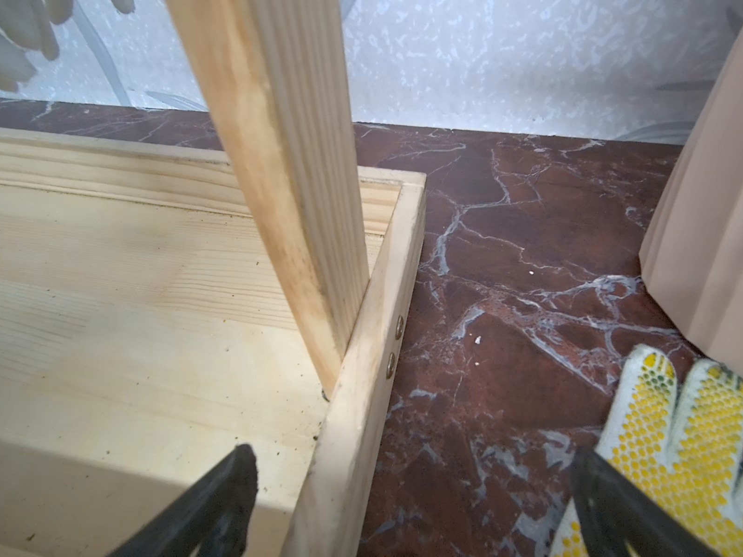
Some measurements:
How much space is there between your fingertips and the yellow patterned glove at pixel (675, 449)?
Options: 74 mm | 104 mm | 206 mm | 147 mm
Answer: 147 mm
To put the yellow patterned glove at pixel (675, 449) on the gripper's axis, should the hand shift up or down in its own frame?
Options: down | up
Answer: down
